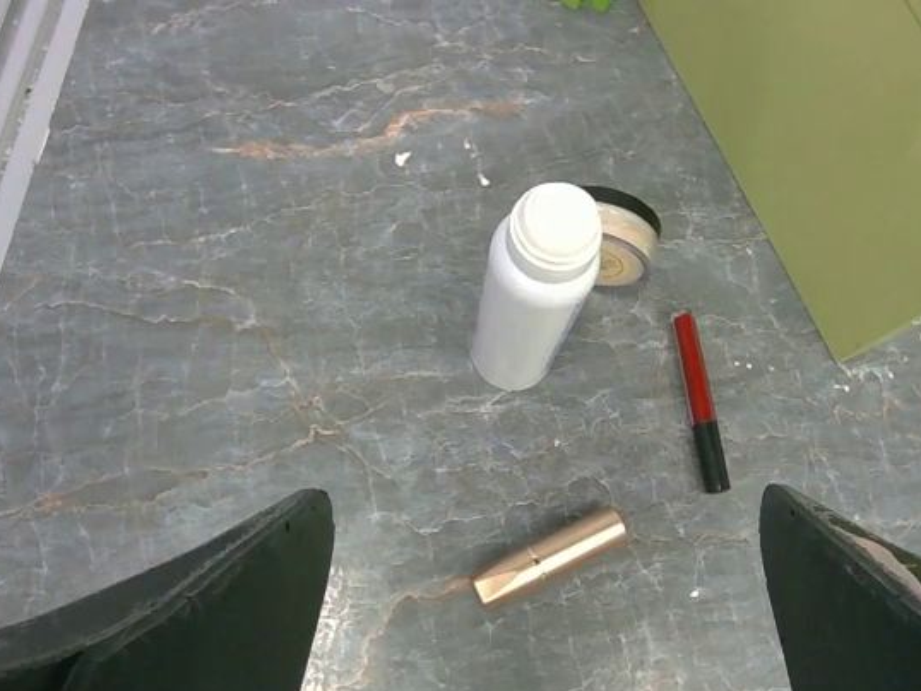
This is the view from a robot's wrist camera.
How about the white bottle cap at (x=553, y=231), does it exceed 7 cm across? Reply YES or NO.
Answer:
NO
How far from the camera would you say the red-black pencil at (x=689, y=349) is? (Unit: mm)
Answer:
Approx. 409 mm
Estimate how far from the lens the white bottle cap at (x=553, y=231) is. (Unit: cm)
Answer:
Approx. 25.9 cm
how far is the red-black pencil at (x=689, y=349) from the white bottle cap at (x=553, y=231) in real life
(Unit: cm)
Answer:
Approx. 17.0 cm
